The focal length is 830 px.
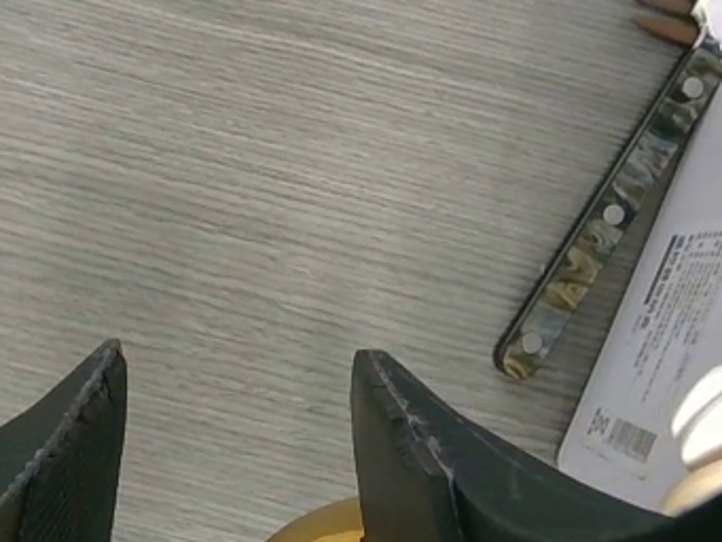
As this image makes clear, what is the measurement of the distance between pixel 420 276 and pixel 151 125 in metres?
0.095

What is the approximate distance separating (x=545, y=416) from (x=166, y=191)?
0.135 m

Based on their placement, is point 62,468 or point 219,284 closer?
point 62,468

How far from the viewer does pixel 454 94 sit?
0.862 ft

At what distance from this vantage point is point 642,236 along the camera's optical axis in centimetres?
26.8

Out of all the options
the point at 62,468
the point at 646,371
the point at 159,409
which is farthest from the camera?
the point at 159,409

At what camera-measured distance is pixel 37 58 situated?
24.9cm

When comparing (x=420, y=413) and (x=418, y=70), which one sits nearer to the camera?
(x=420, y=413)

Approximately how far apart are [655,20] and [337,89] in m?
0.101

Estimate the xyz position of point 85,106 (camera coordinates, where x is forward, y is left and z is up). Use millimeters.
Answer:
(250, 86, 51)

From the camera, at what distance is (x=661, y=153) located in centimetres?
26.1

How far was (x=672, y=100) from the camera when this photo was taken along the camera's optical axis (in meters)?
0.262

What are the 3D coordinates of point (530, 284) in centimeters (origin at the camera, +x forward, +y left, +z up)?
(26.3, -5.1, -0.4)

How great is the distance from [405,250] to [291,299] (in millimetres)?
38

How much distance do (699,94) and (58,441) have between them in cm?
22.9

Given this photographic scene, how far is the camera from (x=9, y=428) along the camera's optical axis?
0.332 ft

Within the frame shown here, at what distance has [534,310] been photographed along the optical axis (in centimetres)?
25.5

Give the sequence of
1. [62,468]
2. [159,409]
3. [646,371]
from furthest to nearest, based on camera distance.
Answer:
1. [159,409]
2. [646,371]
3. [62,468]

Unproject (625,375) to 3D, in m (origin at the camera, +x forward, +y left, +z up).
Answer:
(0.239, -0.072, -0.029)

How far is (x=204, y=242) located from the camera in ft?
0.828

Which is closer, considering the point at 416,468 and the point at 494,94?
the point at 416,468

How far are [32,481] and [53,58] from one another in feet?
0.646

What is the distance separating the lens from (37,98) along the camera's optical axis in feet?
0.815
